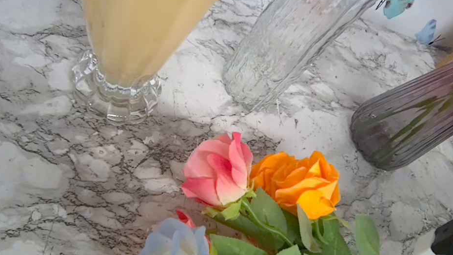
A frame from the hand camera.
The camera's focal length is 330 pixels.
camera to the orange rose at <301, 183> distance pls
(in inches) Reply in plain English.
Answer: The distance between the lens and the orange rose at <301, 183> is 11.2 in.
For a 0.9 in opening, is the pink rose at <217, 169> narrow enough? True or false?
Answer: False.
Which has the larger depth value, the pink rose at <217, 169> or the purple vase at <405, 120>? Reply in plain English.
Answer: Measured from the camera, the farther of the pink rose at <217, 169> and the purple vase at <405, 120> is the purple vase.
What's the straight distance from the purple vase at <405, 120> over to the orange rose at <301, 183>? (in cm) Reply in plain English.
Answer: The vector from the purple vase at <405, 120> to the orange rose at <301, 183> has a length of 21.1 cm.
